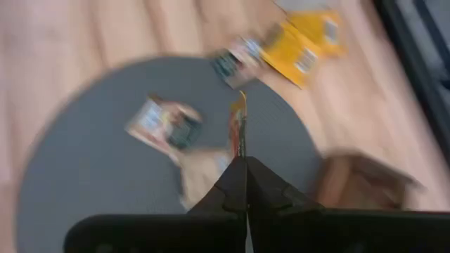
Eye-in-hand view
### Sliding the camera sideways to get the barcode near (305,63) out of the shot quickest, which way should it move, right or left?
left

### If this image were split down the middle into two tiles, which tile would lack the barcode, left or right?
left

